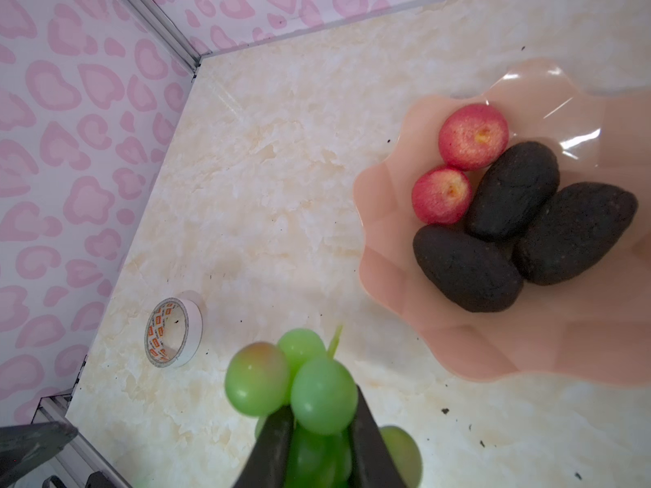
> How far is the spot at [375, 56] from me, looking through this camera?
15.7 inches
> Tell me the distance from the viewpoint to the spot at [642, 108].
8.2 inches
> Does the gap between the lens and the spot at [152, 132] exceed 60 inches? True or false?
false
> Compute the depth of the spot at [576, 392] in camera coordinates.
8.8 inches
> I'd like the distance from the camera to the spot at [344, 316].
12.3 inches
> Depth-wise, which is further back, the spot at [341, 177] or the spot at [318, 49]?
the spot at [318, 49]
